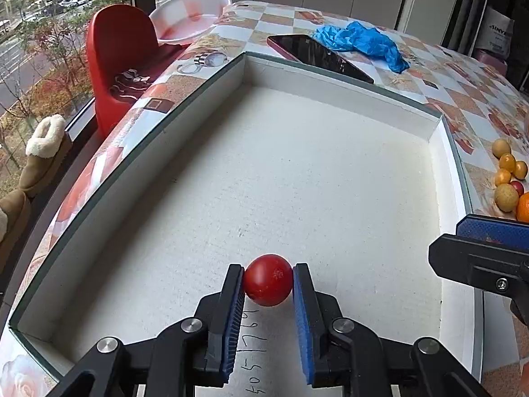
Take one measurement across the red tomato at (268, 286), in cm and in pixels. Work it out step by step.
Actual span ≈ 2.2 cm
Edges: (268, 254), (268, 306)
Apparent span = 306 − 254 = 52 px
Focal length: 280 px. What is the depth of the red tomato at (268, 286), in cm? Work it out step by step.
Distance from the camera = focal length × actual span / apparent span = 280 × 2.2 / 52 = 11.8 cm
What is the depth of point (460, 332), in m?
0.112
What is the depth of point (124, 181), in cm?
14.3
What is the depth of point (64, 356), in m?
0.097
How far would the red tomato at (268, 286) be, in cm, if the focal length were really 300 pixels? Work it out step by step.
Distance from the camera = focal length × actual span / apparent span = 300 × 2.2 / 52 = 12.7 cm
